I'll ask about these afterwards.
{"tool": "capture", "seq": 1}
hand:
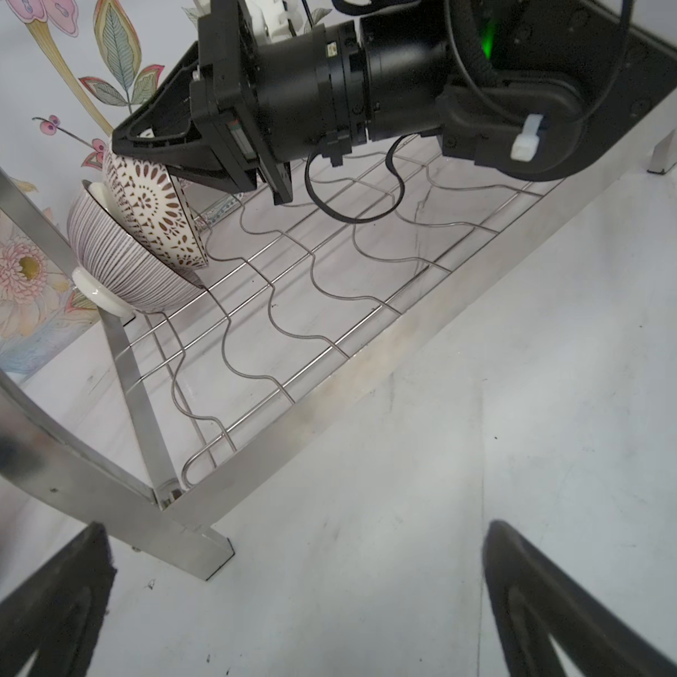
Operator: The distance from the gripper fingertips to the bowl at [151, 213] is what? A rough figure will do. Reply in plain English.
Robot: Something like 22 centimetres.
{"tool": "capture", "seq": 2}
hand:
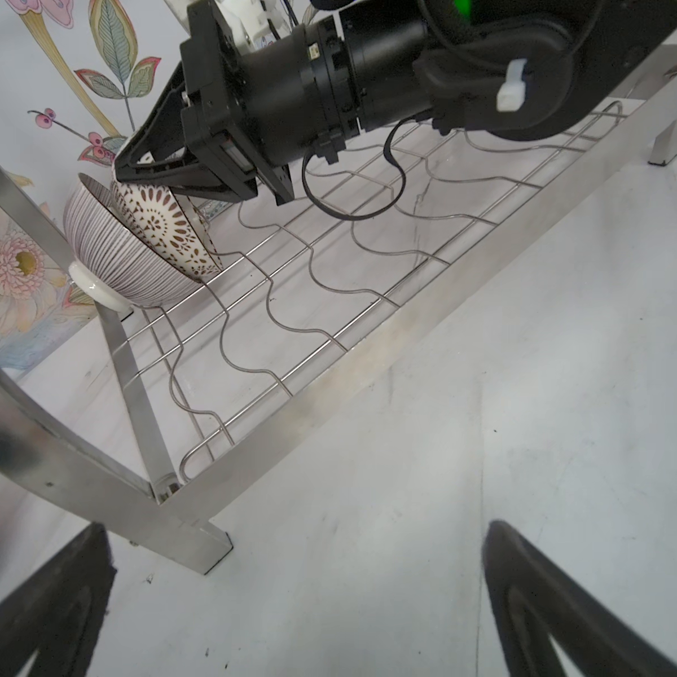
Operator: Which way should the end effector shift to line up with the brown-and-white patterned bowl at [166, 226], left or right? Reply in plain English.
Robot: My answer: left.
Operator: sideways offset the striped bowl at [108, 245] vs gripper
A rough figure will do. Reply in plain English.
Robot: Maybe 12 centimetres left.
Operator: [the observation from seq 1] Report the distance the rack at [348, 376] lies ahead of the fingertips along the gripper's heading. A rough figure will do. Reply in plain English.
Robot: Looks like 9 centimetres.
